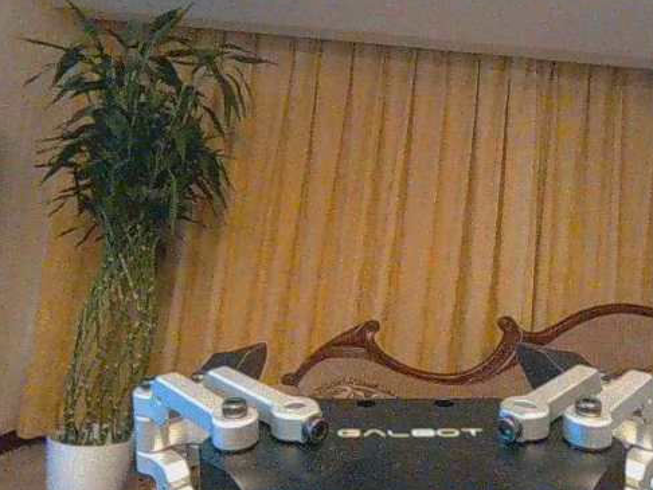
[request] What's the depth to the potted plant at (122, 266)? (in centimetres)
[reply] The potted plant at (122, 266) sits about 217.4 centimetres away.
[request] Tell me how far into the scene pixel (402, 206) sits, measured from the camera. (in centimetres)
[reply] Around 278.1 centimetres.
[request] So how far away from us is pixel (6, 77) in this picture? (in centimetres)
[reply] 253.4 centimetres from the camera.
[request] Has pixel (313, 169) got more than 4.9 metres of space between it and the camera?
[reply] no
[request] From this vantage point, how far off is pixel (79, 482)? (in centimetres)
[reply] It's 204.2 centimetres away.
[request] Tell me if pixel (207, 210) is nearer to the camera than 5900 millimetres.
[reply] yes
